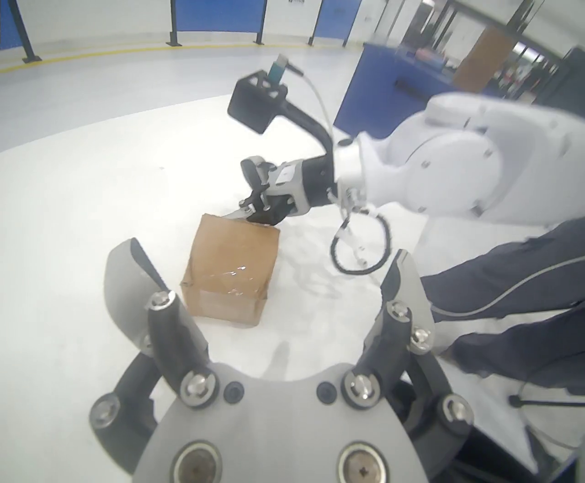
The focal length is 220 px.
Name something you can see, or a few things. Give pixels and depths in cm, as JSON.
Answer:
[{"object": "carton", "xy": [233, 270], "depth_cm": 19.8}]

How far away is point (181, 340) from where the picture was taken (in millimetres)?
72

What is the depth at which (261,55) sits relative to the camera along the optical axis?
3040 mm

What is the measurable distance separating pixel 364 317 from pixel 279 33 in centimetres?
461.2

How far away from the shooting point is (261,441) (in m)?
0.049

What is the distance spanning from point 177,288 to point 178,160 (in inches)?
9.71

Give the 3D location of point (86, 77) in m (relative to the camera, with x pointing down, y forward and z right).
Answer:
(-1.370, 1.667, -1.656)

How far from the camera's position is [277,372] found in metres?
0.227

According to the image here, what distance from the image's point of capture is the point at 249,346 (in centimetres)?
23.5

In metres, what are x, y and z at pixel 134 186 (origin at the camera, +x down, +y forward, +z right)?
(-0.083, 0.325, -0.228)

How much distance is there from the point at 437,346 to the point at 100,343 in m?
1.285

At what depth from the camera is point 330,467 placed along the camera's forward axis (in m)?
0.045

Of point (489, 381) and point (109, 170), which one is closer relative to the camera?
point (109, 170)

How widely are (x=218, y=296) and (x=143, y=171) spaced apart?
28.2 centimetres

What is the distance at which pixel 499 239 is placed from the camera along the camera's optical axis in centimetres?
169.7

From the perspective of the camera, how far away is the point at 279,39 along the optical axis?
3.430 metres

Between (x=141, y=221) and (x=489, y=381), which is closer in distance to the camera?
(x=141, y=221)

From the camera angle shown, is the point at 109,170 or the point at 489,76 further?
the point at 489,76
